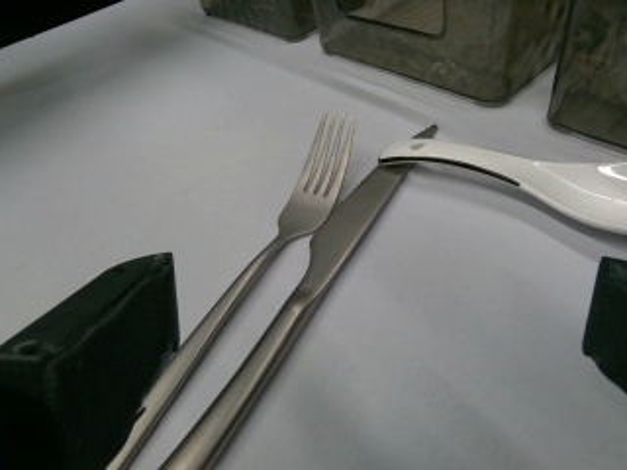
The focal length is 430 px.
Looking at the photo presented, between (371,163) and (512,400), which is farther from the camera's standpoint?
(371,163)

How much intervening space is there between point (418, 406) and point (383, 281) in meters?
0.050

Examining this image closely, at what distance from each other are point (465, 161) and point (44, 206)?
0.235 m

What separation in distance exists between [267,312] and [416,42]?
0.171m

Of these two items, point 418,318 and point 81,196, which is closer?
point 418,318

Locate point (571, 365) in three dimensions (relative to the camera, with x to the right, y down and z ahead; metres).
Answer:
(0.080, 0.040, 0.127)

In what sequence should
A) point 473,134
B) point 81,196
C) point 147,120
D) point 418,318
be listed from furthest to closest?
point 147,120
point 81,196
point 473,134
point 418,318

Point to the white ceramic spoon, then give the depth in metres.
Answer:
[608, 192], 0.157 metres

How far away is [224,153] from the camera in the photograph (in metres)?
0.250

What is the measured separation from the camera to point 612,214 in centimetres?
15.2

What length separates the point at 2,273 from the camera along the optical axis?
223 mm

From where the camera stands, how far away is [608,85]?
0.168 m

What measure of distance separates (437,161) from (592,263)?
7.3 cm

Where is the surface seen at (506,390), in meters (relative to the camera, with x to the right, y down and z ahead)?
(0.059, 0.048, 0.127)

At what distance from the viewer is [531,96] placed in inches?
8.70

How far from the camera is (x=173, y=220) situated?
0.719 ft

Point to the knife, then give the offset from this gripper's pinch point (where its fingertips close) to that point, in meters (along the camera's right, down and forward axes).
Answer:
(334, 239), offset (-0.006, -0.004, 0.069)

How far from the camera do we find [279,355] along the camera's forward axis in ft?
0.498

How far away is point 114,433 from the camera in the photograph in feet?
0.216

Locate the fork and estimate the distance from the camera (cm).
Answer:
(308, 192), 20.6 cm
